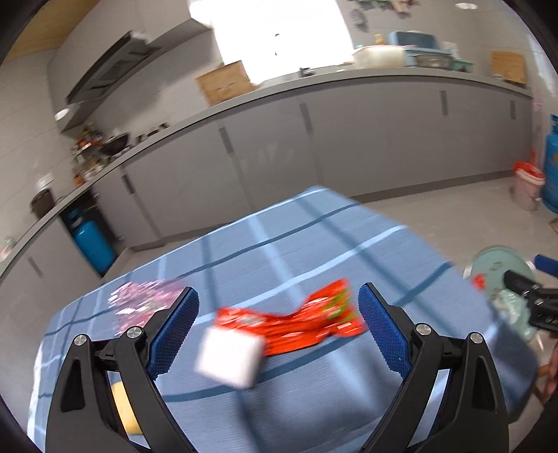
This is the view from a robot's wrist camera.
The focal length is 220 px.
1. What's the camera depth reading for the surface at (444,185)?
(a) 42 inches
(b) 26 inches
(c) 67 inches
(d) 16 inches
(a)
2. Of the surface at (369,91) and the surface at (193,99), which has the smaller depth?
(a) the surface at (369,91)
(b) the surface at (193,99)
(a)
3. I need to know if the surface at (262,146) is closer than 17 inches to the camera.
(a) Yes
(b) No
(b)
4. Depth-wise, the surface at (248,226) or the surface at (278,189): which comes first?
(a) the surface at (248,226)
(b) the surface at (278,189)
(a)
